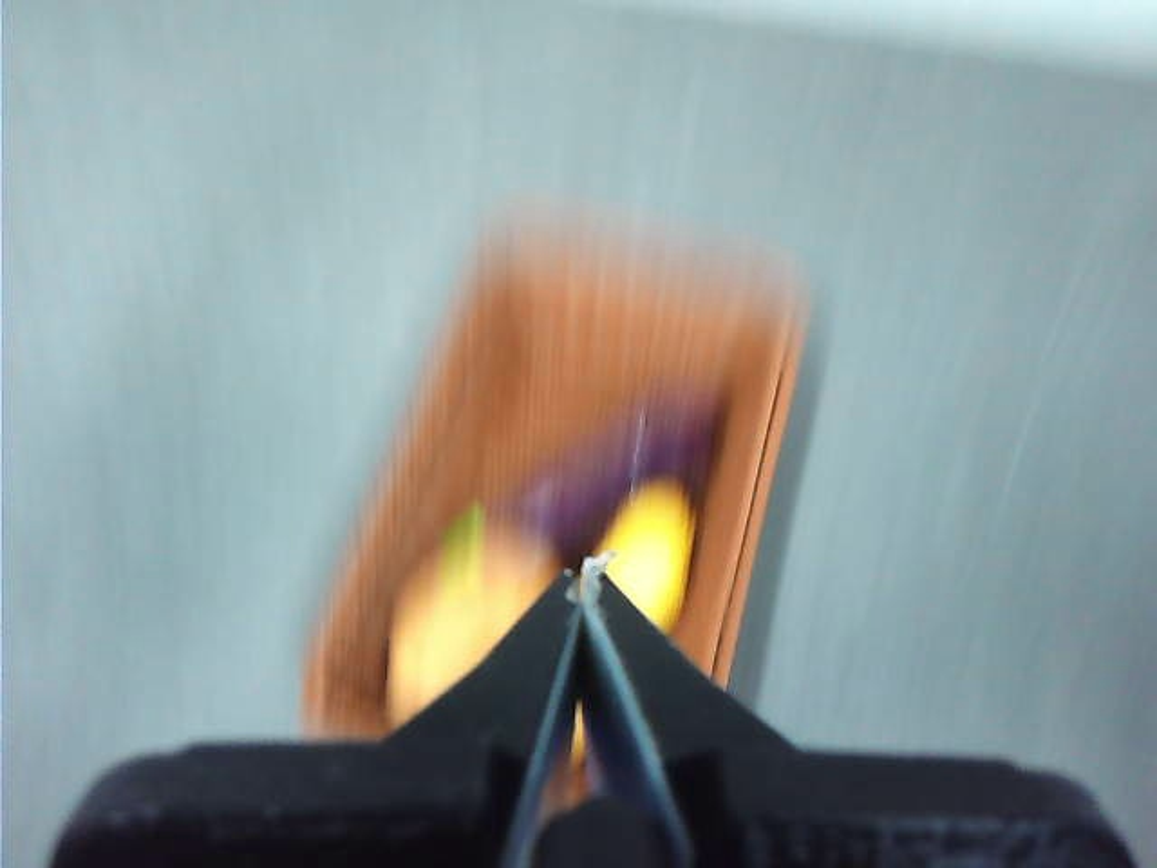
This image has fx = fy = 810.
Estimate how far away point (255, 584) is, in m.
0.464
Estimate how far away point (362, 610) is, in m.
0.407
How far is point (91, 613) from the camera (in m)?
0.460
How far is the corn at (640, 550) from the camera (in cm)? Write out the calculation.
Real span ≈ 4.7 cm
Opposite edges: (598, 544), (689, 559)
Span in the image = √((689 − 598)² + (559 − 544)²) = 92 px
Distance = focal length × real span / span in the image = 810 × 4.7 / 92 = 41.4 cm
